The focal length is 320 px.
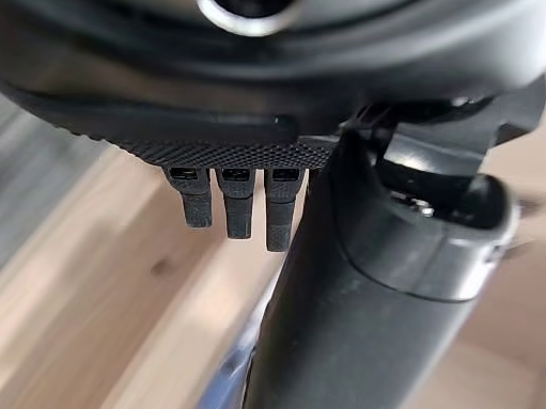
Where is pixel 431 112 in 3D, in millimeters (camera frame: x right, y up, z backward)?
(26, 15, -53)

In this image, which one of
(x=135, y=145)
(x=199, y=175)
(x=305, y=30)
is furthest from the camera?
(x=199, y=175)

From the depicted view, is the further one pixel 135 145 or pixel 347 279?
pixel 135 145

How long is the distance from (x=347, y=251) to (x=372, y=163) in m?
0.016

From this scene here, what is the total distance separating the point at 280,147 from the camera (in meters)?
0.086

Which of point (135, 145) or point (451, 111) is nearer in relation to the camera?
point (451, 111)

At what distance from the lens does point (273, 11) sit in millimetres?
44

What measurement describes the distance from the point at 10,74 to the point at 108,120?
1.5 cm

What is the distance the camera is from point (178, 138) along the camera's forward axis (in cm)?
6.7

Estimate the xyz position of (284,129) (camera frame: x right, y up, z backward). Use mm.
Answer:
(2, 14, -62)

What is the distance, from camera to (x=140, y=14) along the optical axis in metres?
0.043

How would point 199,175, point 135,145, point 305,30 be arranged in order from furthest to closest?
point 199,175, point 135,145, point 305,30

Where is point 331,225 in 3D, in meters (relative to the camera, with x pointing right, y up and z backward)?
(0.011, -0.004, -0.059)

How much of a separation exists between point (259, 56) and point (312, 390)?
6.7 centimetres

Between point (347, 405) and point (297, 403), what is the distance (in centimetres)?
1.2

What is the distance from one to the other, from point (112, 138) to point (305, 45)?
0.044 metres

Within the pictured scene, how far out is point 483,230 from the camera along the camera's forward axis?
0.168ft

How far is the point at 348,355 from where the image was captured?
0.207 feet

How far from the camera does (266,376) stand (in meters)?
0.079

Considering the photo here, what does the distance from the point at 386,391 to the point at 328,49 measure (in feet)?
0.213

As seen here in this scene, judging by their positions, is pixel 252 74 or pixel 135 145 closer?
pixel 252 74

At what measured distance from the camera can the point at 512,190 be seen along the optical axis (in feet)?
0.180

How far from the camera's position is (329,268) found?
60mm
